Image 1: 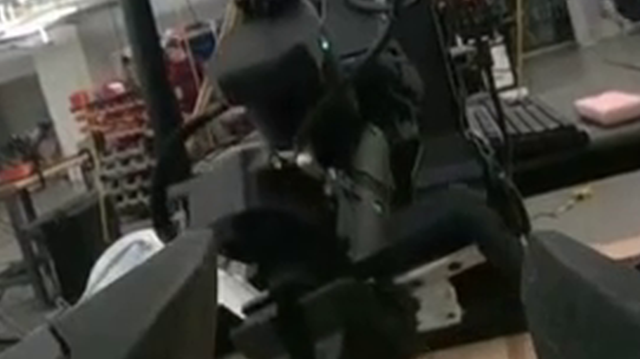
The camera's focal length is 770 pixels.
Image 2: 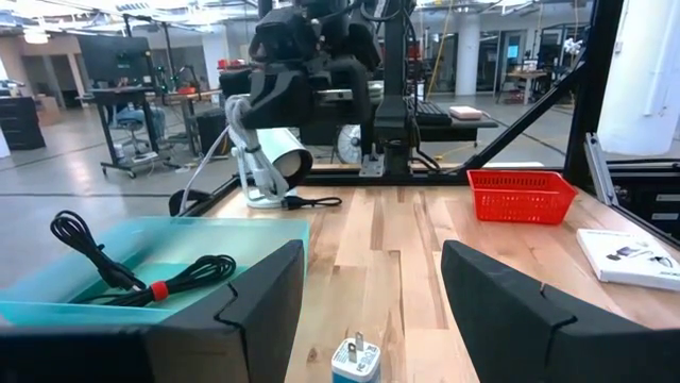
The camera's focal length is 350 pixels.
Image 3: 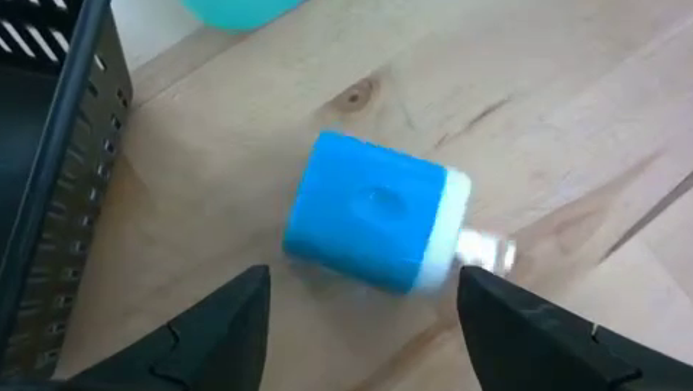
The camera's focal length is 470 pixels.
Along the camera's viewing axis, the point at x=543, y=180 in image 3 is 19.5 cm out.
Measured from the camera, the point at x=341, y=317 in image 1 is 33.6 cm away.
